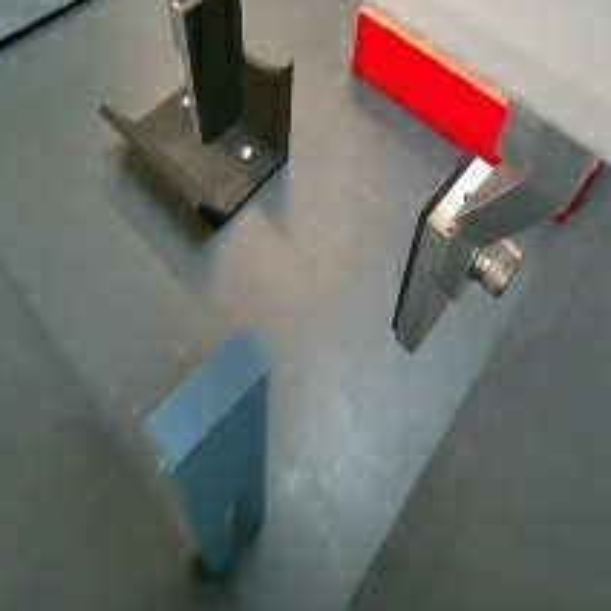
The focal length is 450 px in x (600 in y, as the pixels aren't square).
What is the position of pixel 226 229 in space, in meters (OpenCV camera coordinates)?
(-0.065, -0.047, 0.364)

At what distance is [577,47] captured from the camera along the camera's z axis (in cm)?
6.4

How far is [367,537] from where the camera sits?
274 millimetres

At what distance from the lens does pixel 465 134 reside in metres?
0.415

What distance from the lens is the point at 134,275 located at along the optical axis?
338mm

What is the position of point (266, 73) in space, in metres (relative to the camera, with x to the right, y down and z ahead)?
(-0.031, -0.140, 0.356)

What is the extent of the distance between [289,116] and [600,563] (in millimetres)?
299

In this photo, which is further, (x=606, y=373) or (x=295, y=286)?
(x=295, y=286)

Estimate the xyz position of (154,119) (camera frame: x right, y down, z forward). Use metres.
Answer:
(-0.138, -0.127, 0.401)

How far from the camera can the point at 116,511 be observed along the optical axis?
23.9 centimetres

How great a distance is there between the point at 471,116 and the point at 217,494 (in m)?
0.344

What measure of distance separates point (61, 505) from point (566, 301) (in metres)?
0.328

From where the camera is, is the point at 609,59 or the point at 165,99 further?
the point at 165,99

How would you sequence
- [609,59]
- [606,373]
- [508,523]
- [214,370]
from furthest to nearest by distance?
1. [606,373]
2. [508,523]
3. [214,370]
4. [609,59]

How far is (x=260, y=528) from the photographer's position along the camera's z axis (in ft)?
0.887

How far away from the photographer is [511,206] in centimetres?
9.8

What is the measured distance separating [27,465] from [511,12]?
0.254 m

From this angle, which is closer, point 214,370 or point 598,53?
point 598,53

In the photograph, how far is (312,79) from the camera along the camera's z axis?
454 millimetres

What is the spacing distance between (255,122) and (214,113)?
248 millimetres

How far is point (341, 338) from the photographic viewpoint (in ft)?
1.084

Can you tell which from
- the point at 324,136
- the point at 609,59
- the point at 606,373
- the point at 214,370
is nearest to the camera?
the point at 609,59

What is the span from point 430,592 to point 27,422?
0.741 feet
